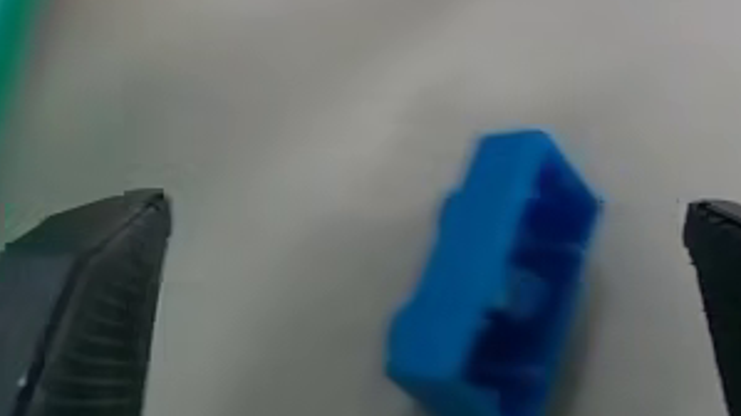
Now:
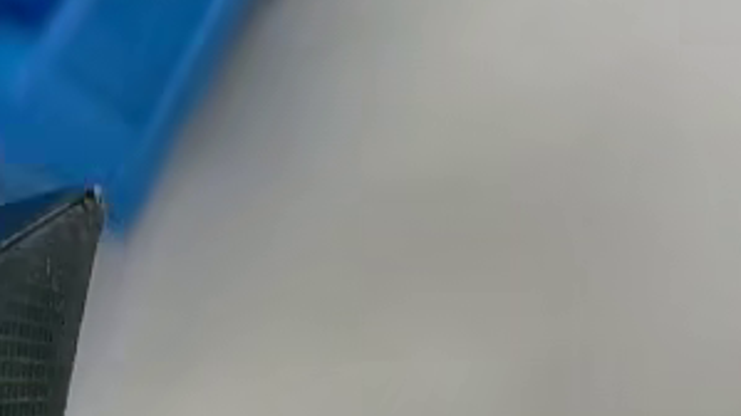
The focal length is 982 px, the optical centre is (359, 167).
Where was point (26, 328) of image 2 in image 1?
on the gripper
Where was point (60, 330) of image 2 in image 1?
on the gripper
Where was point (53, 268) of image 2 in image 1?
on the gripper
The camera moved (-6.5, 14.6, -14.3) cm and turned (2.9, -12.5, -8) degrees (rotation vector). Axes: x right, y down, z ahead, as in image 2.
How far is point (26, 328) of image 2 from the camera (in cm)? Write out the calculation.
In image 1: it moves with the camera, so can't triangulate
Depth ≈ 7.8 cm
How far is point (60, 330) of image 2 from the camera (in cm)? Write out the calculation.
In image 1: it moves with the camera, so can't triangulate
Depth ≈ 8.8 cm
